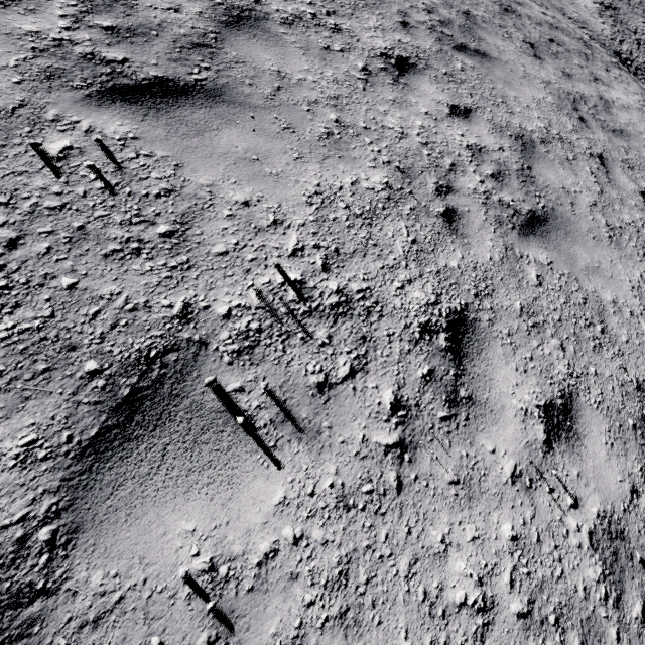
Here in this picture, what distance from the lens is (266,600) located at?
1.46 m

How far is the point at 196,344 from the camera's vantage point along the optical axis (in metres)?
1.86

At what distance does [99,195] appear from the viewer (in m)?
2.05

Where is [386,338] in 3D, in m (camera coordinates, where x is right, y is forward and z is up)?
(0.46, 2.31, -0.11)

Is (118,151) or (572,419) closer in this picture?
(118,151)

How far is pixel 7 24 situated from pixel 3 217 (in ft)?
5.81

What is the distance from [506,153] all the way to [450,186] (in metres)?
1.65

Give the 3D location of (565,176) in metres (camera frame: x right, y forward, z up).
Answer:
(3.61, 4.78, 2.16)

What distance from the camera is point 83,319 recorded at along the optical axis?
1.72 meters

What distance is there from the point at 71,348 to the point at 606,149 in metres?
8.71

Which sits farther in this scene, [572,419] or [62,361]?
[572,419]

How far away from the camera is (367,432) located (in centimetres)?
196

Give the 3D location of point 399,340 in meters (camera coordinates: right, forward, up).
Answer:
(0.56, 2.34, -0.13)

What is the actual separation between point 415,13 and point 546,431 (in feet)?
22.6

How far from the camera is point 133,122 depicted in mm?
2387

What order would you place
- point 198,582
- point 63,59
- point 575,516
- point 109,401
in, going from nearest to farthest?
point 198,582 → point 109,401 → point 575,516 → point 63,59

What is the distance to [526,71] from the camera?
649 centimetres

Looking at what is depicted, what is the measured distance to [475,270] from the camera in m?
2.99

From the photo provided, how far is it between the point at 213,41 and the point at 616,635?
552cm

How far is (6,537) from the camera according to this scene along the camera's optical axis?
128 centimetres

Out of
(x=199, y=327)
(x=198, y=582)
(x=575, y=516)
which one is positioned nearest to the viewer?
(x=198, y=582)

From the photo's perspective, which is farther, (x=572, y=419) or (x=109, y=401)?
(x=572, y=419)

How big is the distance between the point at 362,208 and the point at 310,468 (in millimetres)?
2151
